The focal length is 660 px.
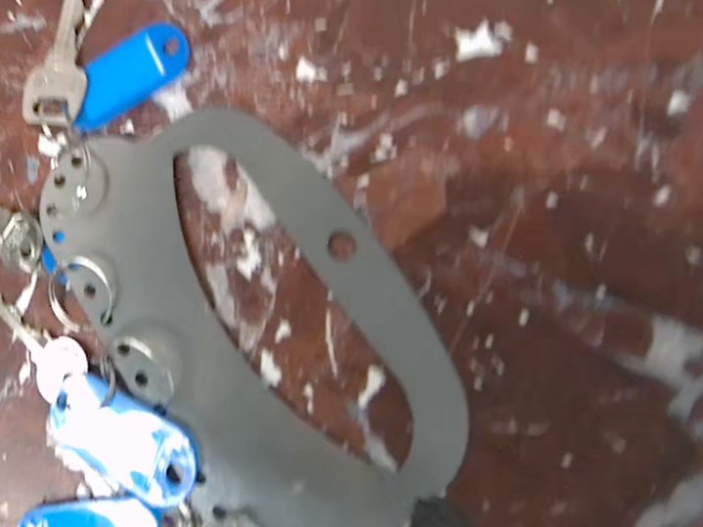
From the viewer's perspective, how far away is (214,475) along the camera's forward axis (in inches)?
7.86

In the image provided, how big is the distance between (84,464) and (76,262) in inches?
2.26

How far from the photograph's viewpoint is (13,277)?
8.05 inches

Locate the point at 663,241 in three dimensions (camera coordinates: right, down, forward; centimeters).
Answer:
(7.7, -0.8, 20.8)

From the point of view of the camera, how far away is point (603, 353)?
20.5 cm

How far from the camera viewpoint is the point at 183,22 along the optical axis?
0.214 m

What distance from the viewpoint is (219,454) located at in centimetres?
20.0

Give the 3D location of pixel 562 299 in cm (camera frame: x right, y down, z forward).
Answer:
(5.2, 0.7, 20.6)

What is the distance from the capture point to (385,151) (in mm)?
209

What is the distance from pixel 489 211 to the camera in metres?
0.208

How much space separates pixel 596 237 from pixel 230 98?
0.357 feet

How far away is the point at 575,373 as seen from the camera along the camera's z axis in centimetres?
20.4

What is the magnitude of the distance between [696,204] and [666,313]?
1.11 inches

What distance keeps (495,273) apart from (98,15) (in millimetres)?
149

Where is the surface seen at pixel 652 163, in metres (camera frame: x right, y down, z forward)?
(0.077, -0.027, 0.210)

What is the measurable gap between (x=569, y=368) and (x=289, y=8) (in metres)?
0.125

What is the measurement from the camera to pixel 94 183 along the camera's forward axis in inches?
8.11

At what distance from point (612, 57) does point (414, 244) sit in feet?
0.245
